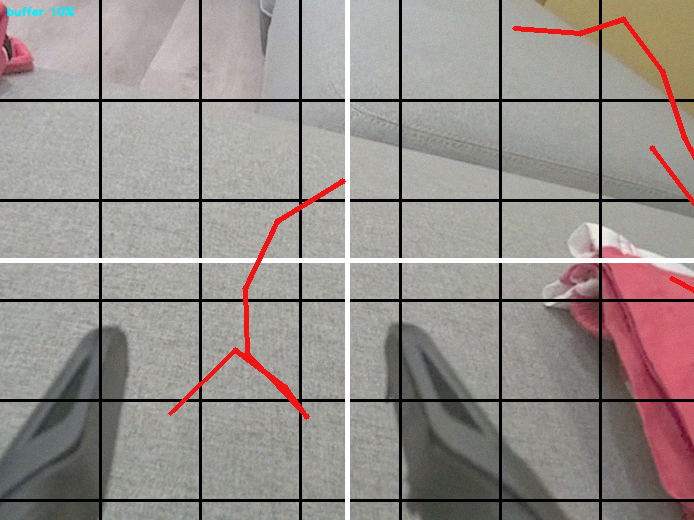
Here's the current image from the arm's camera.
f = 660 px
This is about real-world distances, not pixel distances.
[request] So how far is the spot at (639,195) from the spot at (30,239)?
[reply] 62.7 cm
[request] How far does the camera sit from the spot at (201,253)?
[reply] 27.3 cm
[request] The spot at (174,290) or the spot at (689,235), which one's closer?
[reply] The spot at (174,290)
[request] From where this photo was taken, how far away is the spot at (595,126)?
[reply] 74.2 cm
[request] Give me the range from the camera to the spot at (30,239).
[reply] 24.8 cm
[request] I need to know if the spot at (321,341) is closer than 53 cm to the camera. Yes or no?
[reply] Yes
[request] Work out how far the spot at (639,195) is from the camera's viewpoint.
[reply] 71.0 cm
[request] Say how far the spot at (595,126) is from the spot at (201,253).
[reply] 58.5 cm
